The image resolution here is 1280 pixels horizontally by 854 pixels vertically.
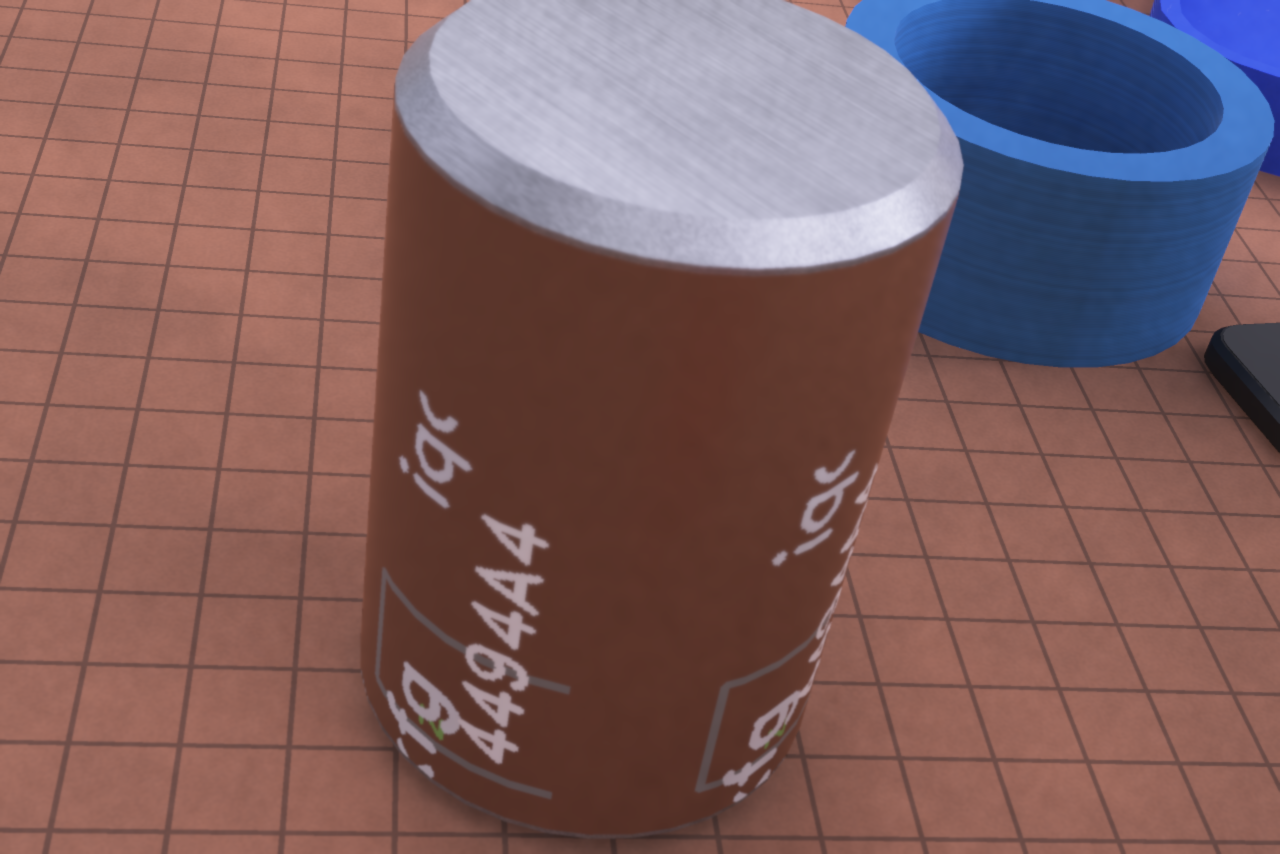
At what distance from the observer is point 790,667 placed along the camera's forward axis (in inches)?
9.81

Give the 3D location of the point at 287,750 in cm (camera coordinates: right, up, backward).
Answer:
(-5.5, -5.0, -26.4)

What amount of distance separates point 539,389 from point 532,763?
0.066m

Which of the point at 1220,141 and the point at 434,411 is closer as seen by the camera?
the point at 434,411

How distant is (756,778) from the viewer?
10.37 inches

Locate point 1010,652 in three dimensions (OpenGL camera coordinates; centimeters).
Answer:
(6.6, -4.0, -30.5)

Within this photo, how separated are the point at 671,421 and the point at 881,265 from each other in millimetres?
31

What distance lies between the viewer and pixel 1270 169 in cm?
47.1

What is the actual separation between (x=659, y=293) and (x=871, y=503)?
0.148 meters

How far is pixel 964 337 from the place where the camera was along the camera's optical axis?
37.9cm

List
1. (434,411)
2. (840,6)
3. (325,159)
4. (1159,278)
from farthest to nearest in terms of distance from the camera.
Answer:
(840,6) > (325,159) > (1159,278) > (434,411)

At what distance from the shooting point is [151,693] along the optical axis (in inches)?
10.60

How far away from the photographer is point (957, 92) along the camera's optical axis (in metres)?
0.433

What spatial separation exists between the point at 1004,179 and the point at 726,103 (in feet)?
0.505

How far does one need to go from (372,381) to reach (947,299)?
0.127 m

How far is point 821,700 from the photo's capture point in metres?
0.289

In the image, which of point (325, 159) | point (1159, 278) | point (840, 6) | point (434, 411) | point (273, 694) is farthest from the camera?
point (840, 6)

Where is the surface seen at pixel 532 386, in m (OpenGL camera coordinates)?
(-0.013, 0.005, -0.207)

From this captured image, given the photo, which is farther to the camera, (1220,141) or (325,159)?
(325,159)

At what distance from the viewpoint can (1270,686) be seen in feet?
1.011

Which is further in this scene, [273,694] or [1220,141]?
[1220,141]

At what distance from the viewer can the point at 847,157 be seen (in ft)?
0.685

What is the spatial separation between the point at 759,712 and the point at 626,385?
0.069 m
